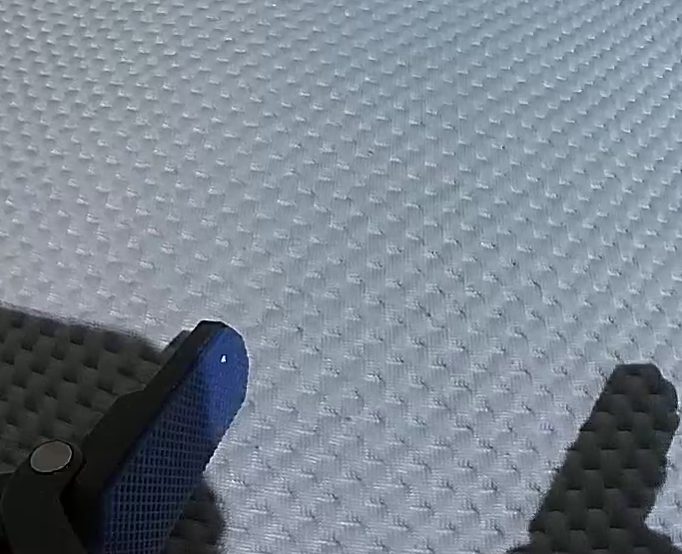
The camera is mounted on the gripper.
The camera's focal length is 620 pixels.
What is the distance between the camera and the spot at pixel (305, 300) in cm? Maybe 13.2 centimeters.
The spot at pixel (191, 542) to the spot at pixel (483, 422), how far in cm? 6.3 centimeters or so.
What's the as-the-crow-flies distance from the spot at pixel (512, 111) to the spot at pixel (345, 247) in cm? About 6.2 centimeters, straight-line.
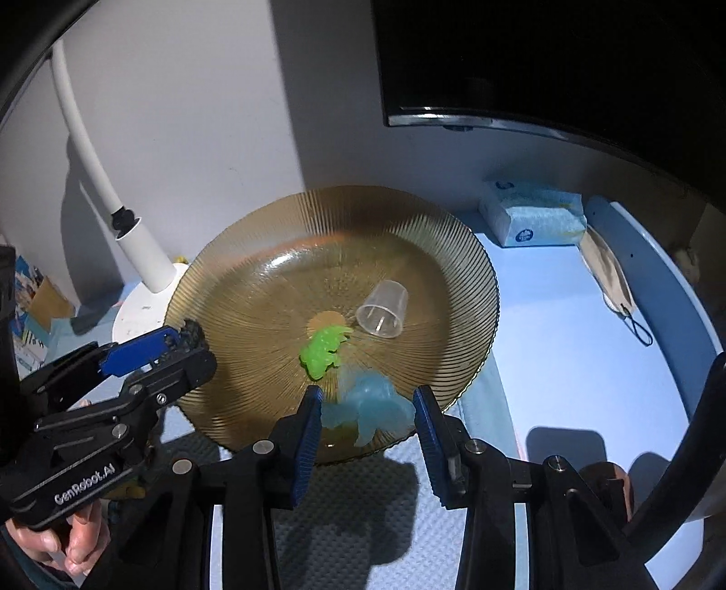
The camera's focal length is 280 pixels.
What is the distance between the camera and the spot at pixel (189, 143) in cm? Maybe 23.3 centimeters.
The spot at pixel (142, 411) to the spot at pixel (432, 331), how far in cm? 21.9 centimeters or so.
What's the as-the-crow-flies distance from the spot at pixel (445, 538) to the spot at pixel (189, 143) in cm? About 45.7 centimeters, straight-line.
